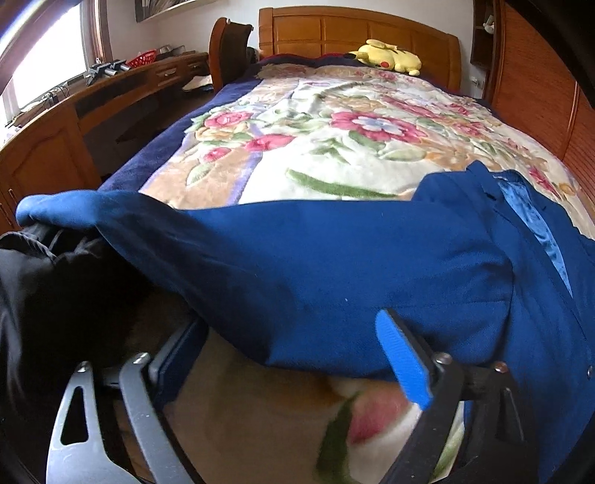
Question: In this image, which is closer: the point at 219,216 or the point at 340,419?
Answer: point at 340,419

Question: In this image, which is closer: the point at 171,423 or the point at 237,118?
Answer: point at 171,423

Question: In this image, which is closer: the point at 346,293 or the point at 383,145?
Answer: point at 346,293

Question: If I'm looking through this camera, how far away is the point at 351,263 in cm? Just the number.
Answer: 14.4

Question: Estimate the distance that separates the point at 219,216 and the point at 237,118. Use cm. Just the number.
Answer: 34.9

Question: How far is the point at 351,263 located from the point at 346,293 in cm? Just the number.
Answer: 2.3

Question: What is the Euclidean distance between the point at 171,423 and the point at 383,145 in cm? Just the number.
Answer: 41.1

